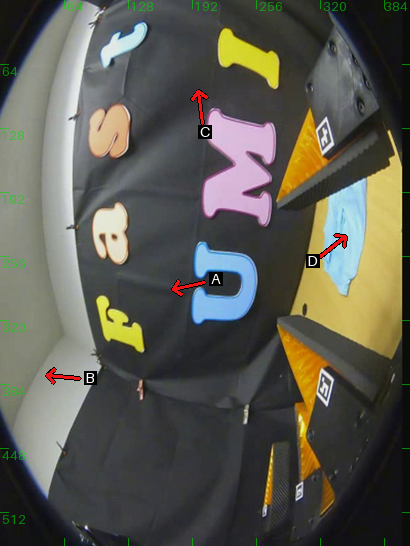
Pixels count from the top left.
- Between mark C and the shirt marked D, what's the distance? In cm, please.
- 75.3 cm or so.
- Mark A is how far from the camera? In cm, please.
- I'd estimate 85.6 cm.
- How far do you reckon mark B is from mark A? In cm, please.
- roughly 132.1 cm
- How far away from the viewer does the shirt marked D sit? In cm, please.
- Depth: 61.2 cm.
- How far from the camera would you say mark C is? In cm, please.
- Its depth is about 54.0 cm.
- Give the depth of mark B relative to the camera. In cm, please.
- About 103.9 cm.
